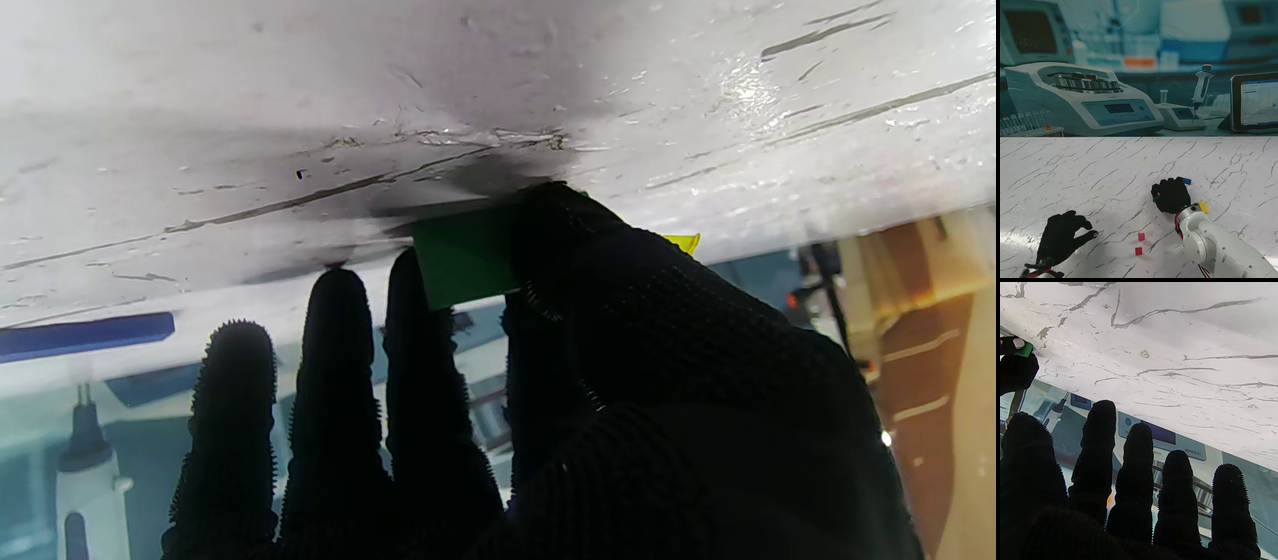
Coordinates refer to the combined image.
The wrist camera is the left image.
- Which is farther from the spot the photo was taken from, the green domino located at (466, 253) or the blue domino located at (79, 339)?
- the blue domino
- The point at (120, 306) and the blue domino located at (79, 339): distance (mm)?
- approx. 20 millimeters
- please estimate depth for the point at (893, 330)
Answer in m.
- approx. 1.076 meters
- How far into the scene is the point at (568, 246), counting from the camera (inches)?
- approx. 2.9 inches
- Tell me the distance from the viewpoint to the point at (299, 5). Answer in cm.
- approx. 3.6 centimeters
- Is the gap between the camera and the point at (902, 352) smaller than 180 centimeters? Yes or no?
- yes
